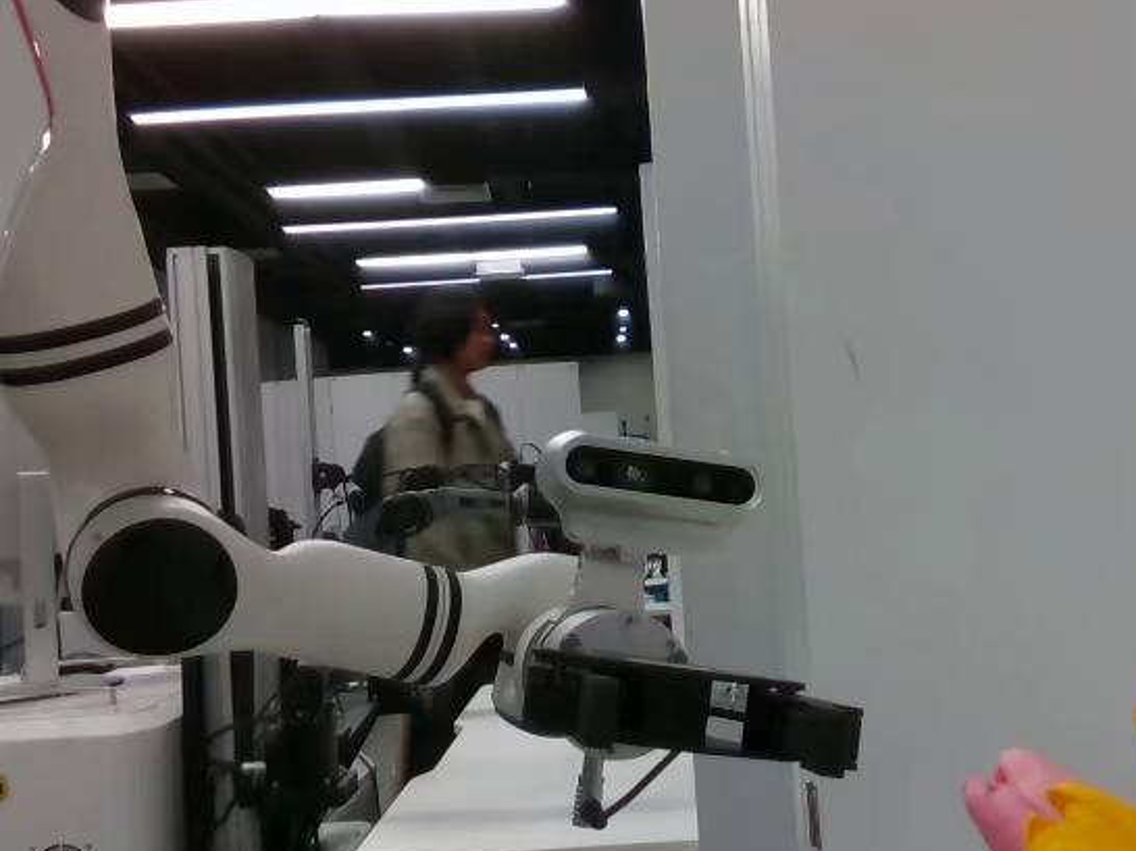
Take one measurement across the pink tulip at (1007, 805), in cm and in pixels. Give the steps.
Physical size ≈ 2.9 cm
Endpoints: (988, 844), (1035, 754)
Size in the image = √((1035 - 988)² + (844 - 754)²) = 102 px
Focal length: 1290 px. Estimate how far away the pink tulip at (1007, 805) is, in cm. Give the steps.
Distance from the camera = focal length × physical size / size in the image = 1290 × 2.9 / 102 = 36.7 cm
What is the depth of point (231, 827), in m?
1.856
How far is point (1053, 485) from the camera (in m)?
0.835
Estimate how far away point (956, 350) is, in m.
0.840
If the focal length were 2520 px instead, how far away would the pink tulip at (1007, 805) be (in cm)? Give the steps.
Distance from the camera = focal length × physical size / size in the image = 2520 × 2.9 / 102 = 71.6 cm
